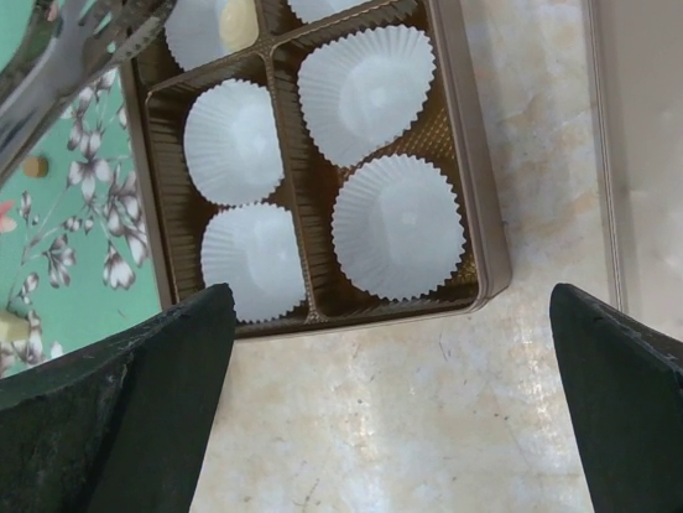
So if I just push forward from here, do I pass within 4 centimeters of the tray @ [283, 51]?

No

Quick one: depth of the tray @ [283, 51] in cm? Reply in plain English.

29.7 centimeters, roughly.

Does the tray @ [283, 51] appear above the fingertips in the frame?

Yes.

